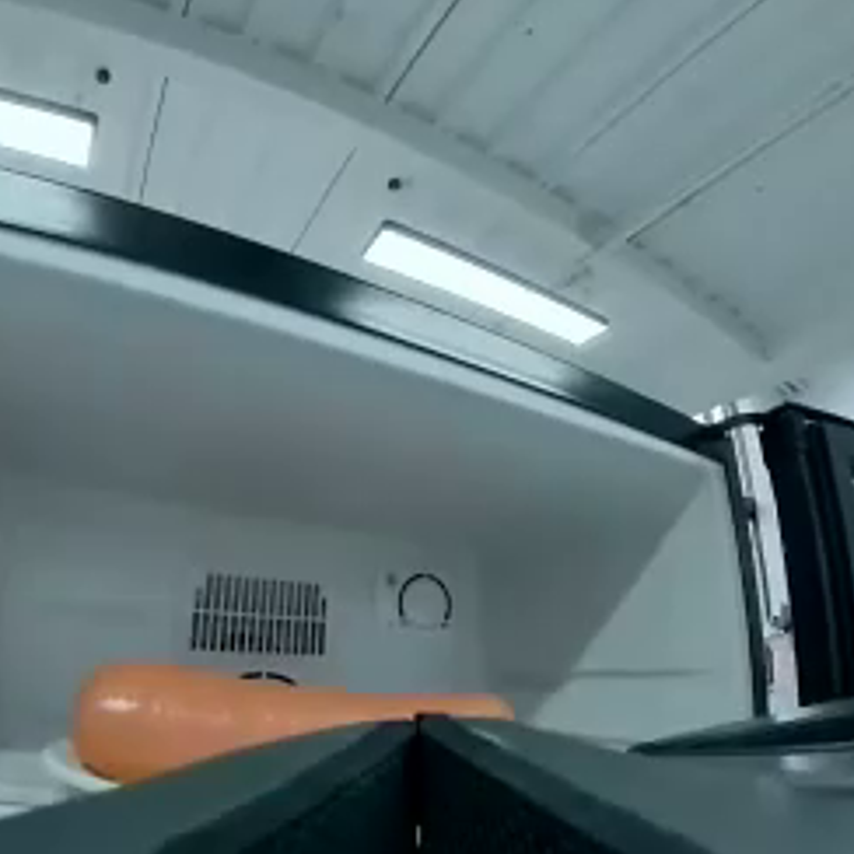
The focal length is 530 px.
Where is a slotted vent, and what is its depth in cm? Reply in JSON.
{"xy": [243, 614], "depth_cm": 31.1}
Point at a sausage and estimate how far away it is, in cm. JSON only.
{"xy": [148, 722], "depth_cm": 15.2}
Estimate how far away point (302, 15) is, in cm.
134.4
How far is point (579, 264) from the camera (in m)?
2.258
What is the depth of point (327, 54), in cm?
147.8
